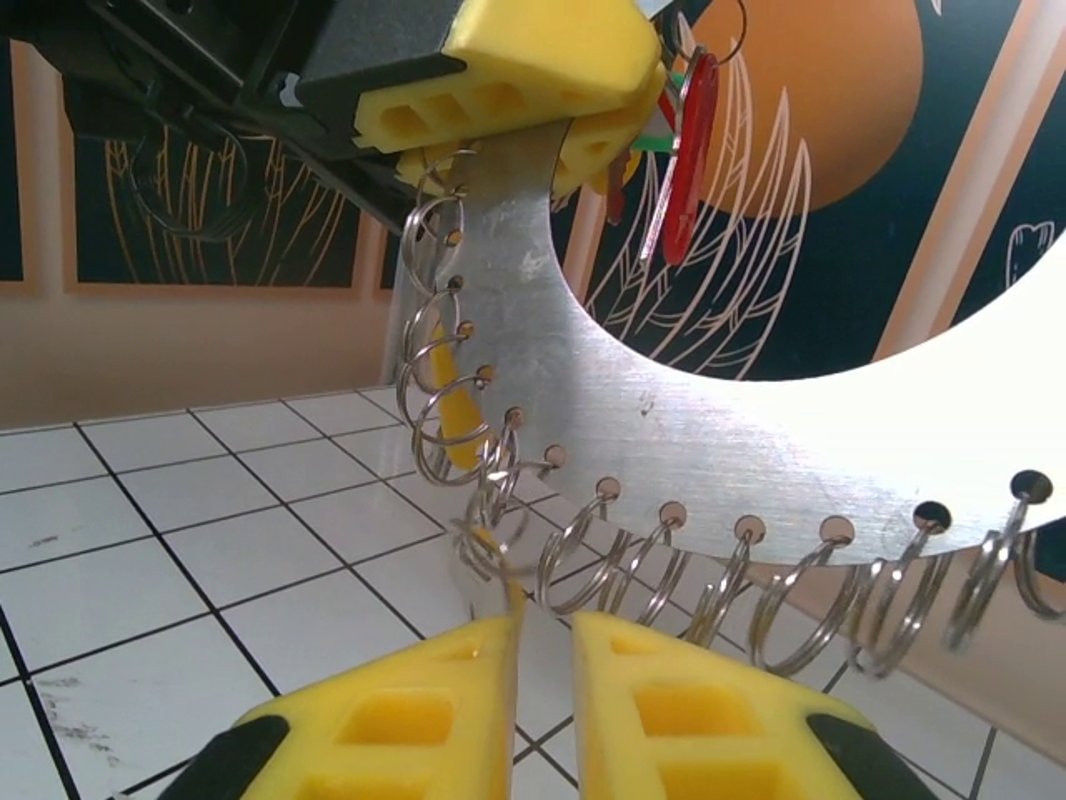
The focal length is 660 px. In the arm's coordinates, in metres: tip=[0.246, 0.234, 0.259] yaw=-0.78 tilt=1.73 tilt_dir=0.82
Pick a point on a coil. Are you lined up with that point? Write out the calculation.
Coil: pixel (497, 470)
Spot straight below the gripper: below the picture
Error right in the picture ≈ -0.011 m
Error up in the picture ≈ 0.030 m
Picture right, in the arm's axes = (cos(yaw), sin(yaw)) = (cos(-0.78), sin(-0.78)) = (0.711, -0.703)
Picture up, in the arm's axes = (-sin(yaw), cos(yaw)) = (0.703, 0.711)
Move = error right × picture right + error up × picture up = -0.011 × (0.711, -0.703) + 0.030 × (0.703, 0.711) = (0.013, 0.029) m
Target = tip + move = (0.246, 0.234) + (0.013, 0.029) = (0.259, 0.263) m
Distance to move = √(0.013² + 0.029²) = 0.032 m
Lined up (within 0.02 m)? 0.032 ≥ 0.02, so no
